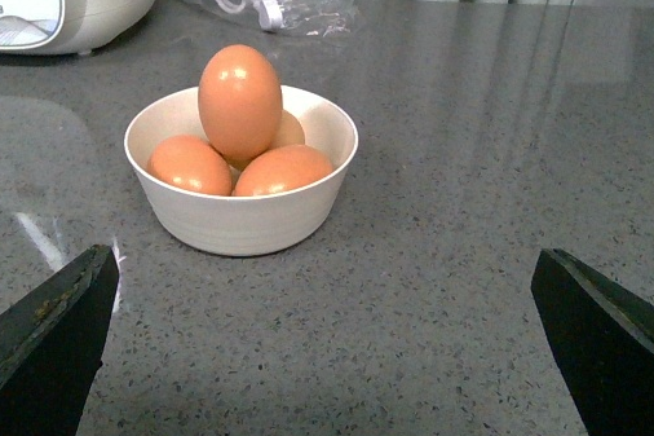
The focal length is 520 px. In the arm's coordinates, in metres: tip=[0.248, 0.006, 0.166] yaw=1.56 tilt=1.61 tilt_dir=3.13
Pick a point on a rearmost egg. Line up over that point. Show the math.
Rearmost egg: at (290, 128)
Where the gripper would land: below the picture
Error right in the picture ≈ -0.001 m
Error up in the picture ≈ 0.180 m
Picture right, in the arm's axes = (cos(yaw), sin(yaw)) = (cos(1.56), sin(1.56)) = (0.011, 1.000)
Picture up, in the arm's axes = (-sin(yaw), cos(yaw)) = (-1.000, 0.011)
Move = error right × picture right + error up × picture up = -0.001 × (0.011, 1.000) + 0.180 × (-1.000, 0.011) = (-0.180, 0.001) m
New position = tip + move = (0.248, 0.006) + (-0.180, 0.001) = (0.068, 0.007) m
Length of the move = √((-0.180)² + 0.001²) = 0.180 m
Already lined up (within 0.02 m)? 0.180 ≥ 0.02, so no
